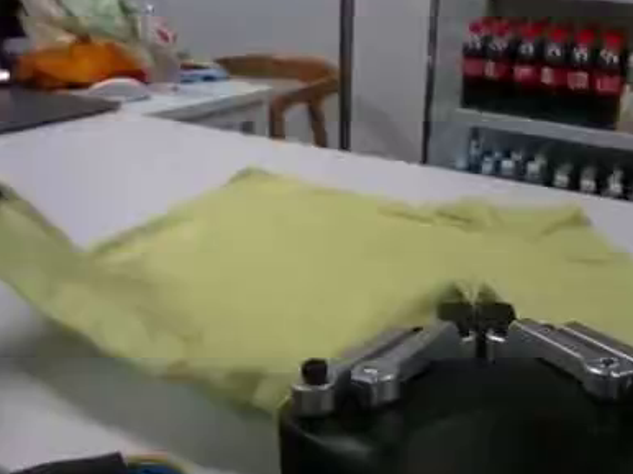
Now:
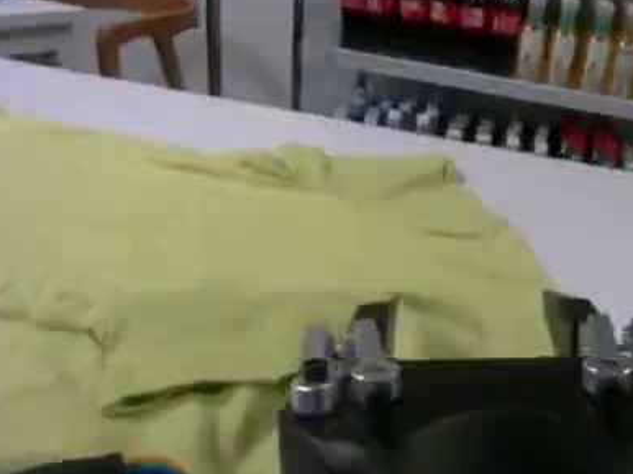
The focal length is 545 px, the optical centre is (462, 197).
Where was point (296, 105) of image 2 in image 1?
[425, 158]
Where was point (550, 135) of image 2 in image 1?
out of view
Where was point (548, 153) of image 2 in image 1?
out of view
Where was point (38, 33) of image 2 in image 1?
[243, 109]
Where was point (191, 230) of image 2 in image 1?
[424, 257]
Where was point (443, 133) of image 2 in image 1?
[552, 180]
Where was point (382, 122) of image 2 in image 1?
[497, 170]
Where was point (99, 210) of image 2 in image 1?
[365, 244]
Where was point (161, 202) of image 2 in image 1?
[399, 239]
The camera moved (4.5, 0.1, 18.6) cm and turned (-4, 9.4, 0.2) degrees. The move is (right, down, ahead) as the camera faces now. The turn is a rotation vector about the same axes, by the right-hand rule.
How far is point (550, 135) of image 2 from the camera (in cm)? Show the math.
In image 1: out of view, so can't triangulate
Estimated depth: about 141.3 cm
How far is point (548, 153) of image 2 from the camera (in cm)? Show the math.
In image 1: out of view, so can't triangulate
Estimated depth: about 134.6 cm
